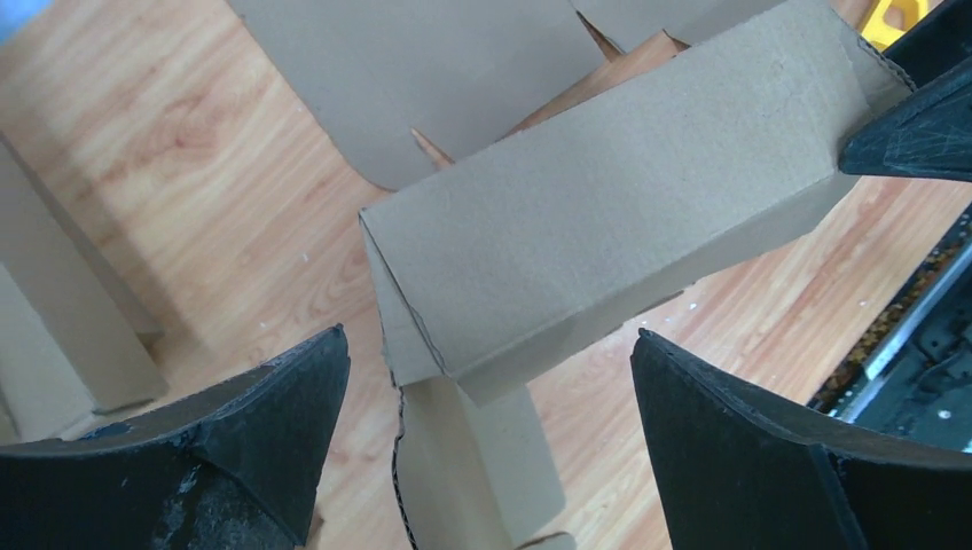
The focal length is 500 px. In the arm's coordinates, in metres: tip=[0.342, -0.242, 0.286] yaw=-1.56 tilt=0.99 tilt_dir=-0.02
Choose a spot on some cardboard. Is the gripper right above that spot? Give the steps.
Cardboard: pixel (676, 177)
Going straight down, the gripper lands at: (488, 337)
Offset right in the image ≈ 0.063 m
Offset up in the image ≈ 0.055 m
Image right, in the arm's axes = (cos(yaw), sin(yaw)) = (cos(-1.56), sin(-1.56)) = (0.011, -1.000)
Image up, in the arm's axes = (-sin(yaw), cos(yaw)) = (1.000, 0.011)
Move = offset right * image right + offset up * image up = 0.063 * (0.011, -1.000) + 0.055 * (1.000, 0.011) = (0.056, -0.062) m
New position = tip + move = (0.342, -0.242) + (0.056, -0.062) = (0.398, -0.304) m
Length of the move = sqrt(0.056^2 + (-0.062)^2) = 0.084 m
Lined up (within 0.02 m)? 0.084 >= 0.02, so no
